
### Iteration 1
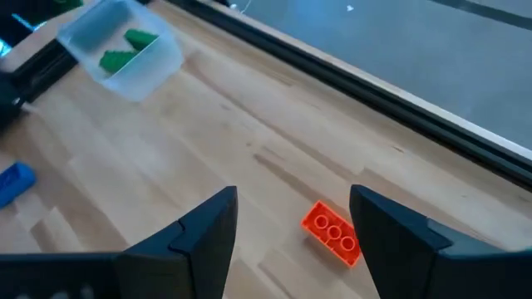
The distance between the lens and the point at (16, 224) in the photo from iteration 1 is 14.7 inches.
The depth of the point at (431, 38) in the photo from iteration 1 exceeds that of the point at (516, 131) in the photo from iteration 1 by 11.8 inches.

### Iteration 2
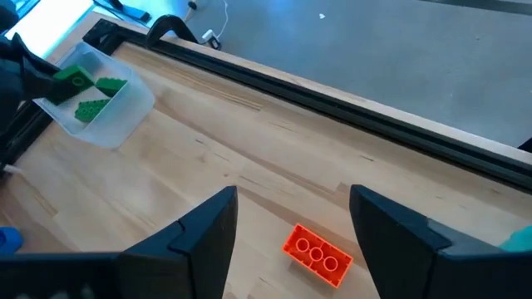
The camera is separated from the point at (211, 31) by 71.5 inches.

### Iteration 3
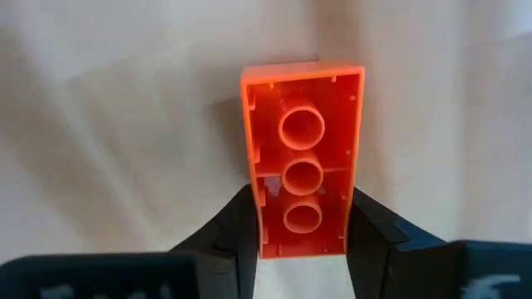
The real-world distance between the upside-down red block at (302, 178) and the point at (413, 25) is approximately 2.4 inches.
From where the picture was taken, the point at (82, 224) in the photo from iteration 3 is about 5.5 inches away.
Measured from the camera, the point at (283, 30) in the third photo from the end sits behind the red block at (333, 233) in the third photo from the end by 56.6 inches.
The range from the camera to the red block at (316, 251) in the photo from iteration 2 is 10.8 inches.
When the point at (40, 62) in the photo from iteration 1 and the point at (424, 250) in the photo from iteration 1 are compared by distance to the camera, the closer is the point at (424, 250) in the photo from iteration 1.
